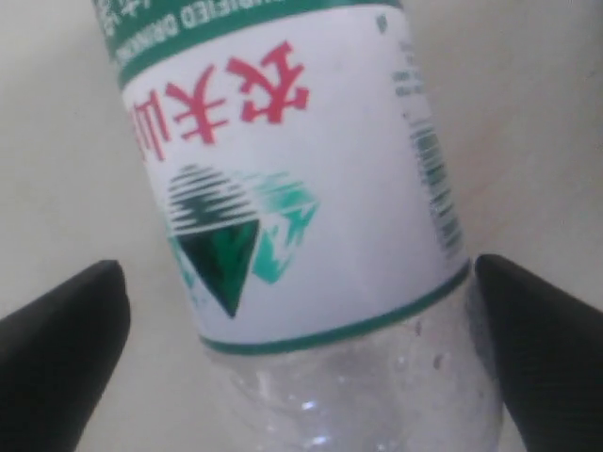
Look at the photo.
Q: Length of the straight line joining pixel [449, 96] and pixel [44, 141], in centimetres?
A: The 3D distance between pixel [449, 96] and pixel [44, 141] comes to 12.4 cm.
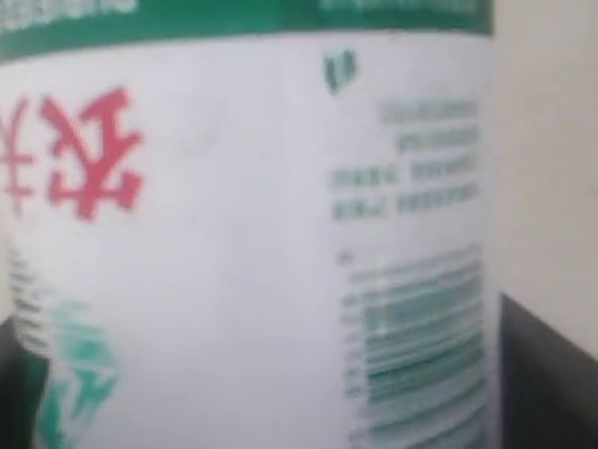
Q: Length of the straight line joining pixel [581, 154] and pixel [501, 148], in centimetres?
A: The 3D distance between pixel [581, 154] and pixel [501, 148] comes to 2.5 cm.
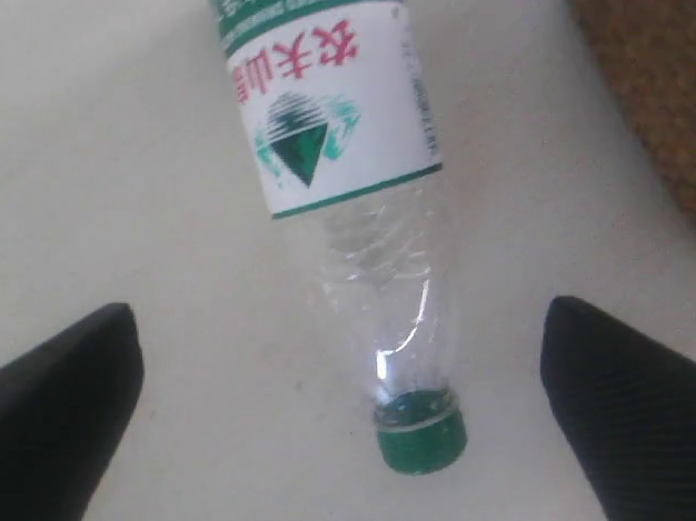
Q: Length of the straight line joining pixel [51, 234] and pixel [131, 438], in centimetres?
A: The 3D distance between pixel [51, 234] and pixel [131, 438] comes to 9.1 cm.
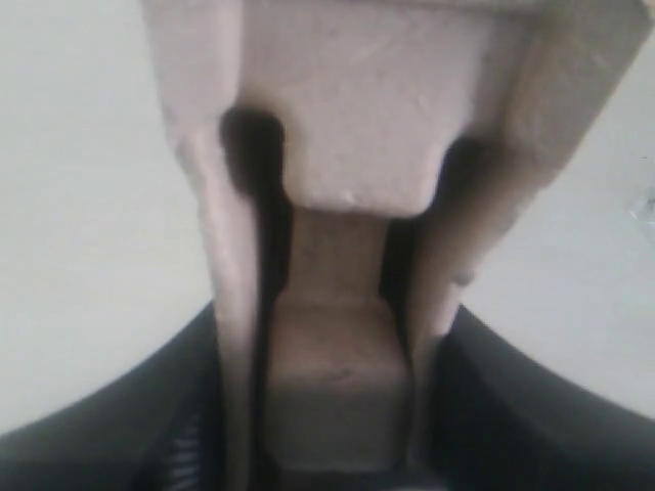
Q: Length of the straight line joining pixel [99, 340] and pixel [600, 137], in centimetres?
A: The 3D distance between pixel [99, 340] and pixel [600, 137] comes to 35.9 cm.
